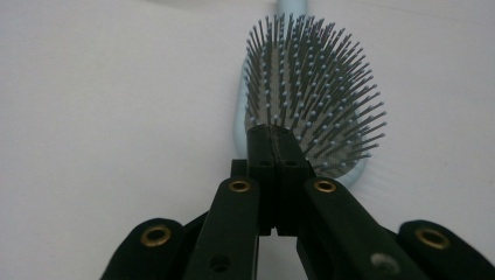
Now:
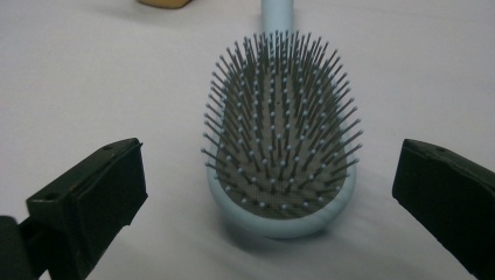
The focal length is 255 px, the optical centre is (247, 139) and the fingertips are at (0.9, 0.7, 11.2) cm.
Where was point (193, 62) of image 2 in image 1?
[208, 42]
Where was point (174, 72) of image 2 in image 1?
[189, 51]
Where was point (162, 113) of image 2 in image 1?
[180, 88]
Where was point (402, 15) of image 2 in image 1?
[408, 13]
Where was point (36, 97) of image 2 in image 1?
[51, 67]
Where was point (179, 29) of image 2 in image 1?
[192, 11]
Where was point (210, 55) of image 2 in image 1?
[225, 37]
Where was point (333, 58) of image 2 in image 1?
[347, 42]
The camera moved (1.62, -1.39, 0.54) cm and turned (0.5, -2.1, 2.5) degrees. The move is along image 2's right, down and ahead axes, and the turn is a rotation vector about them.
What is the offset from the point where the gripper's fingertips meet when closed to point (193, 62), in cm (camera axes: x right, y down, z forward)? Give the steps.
Same point in image 1: (208, 42)
Lens distortion: small
Corrected for the turn = (208, 42) rotated by (-0.5, 2.1, -2.5) degrees = (214, 47)
Shift in x = 214 − 193 = 21 px
Pixels from centre = 214 − 247 = -33 px
Depth = (focal length × move right − pixels from centre × move ahead) / shift = (255 × 1.62 − (-33) × 0.54) / 21 = (413.1 − (-17.82)) / 21 = 430.92 / 21 = 20.5 cm
Right of the camera = (x − centre x) × depth / focal length = (193 − 247) × 20.5 / 255 = -4.3 cm
Down from the camera = (y − centre y) × depth / focal length = (62 − 139) × 20.5 / 255 = -6.2 cm
From the fingertips = (right, down, depth) − fingertips = (-4.3, -6.2, 20.5) − (0.9, 0.7, 11.2) = (-5.2, -6.9, 9.3) cm
Between the fingers? no
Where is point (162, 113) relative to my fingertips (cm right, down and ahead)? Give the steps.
Same point in image 1: (180, 88)
Lens distortion: small
Corrected for the turn = (180, 88) rotated by (-0.5, 2.1, -2.5) degrees = (188, 93)
Shift in x = 188 − 162 = 26 px
Pixels from centre = 188 − 247 = -59 px
Depth = (focal length × move right − pixels from centre × move ahead) / shift = (255 × 1.62 − (-59) × 0.54) / 26 = (413.1 − (-31.86)) / 26 = 444.96 / 26 = 17.1 cm
Right of the camera = (x − centre x) × depth / focal length = (162 − 247) × 17.1 / 255 = -5.7 cm
Down from the camera = (y − centre y) × depth / focal length = (113 − 139) × 17.1 / 255 = -1.7 cm
From the fingertips = (right, down, depth) − fingertips = (-5.7, -1.7, 17.1) − (0.9, 0.7, 11.2) = (-6.6, -2.4, 5.9) cm
Between the fingers? no
